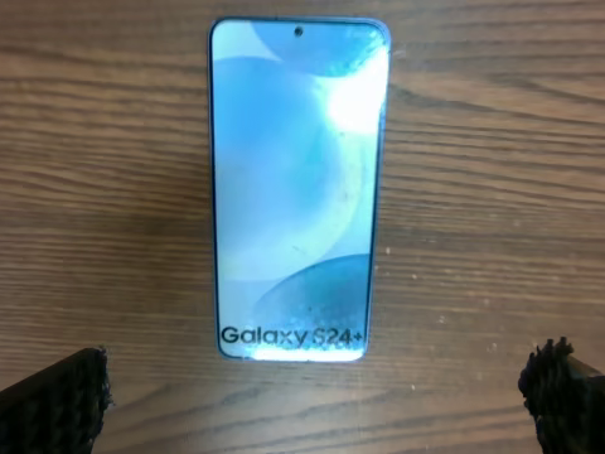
### Looking at this photo, what's the depth of the spot at [484, 264] (inches)?
8.1

### How far from the camera would you say the spot at [248, 257] is (inches)?
7.5

### What is the distance between the camera and the spot at [532, 102] (inches)?
7.3

